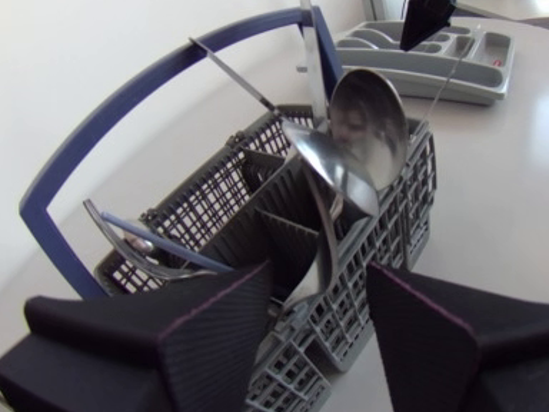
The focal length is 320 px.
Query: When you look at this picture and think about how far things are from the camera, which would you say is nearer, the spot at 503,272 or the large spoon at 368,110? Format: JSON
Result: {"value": "large spoon at 368,110"}
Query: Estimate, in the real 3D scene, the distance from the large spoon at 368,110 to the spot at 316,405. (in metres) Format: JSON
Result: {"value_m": 0.190}
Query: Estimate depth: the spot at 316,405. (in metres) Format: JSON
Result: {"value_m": 0.192}
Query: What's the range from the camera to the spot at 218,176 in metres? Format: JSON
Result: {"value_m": 0.274}
